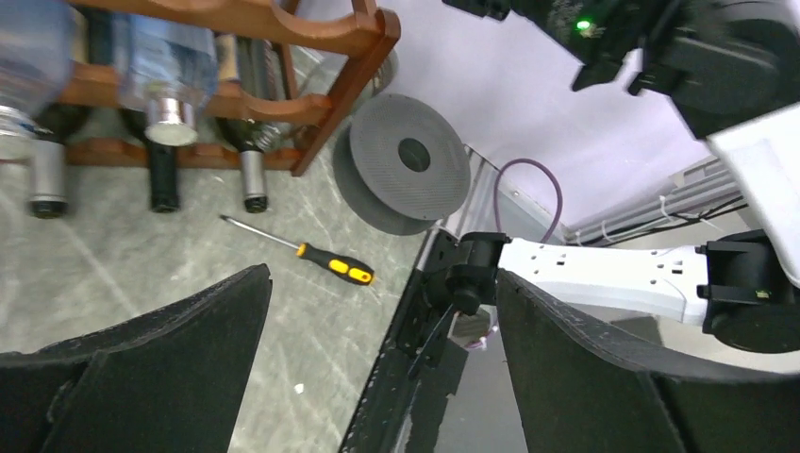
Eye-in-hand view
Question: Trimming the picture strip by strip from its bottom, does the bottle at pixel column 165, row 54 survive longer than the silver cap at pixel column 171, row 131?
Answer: yes

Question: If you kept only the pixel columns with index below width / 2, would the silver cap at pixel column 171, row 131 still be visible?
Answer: yes

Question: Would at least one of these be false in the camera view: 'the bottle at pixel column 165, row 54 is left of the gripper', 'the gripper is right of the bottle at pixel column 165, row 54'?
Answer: no

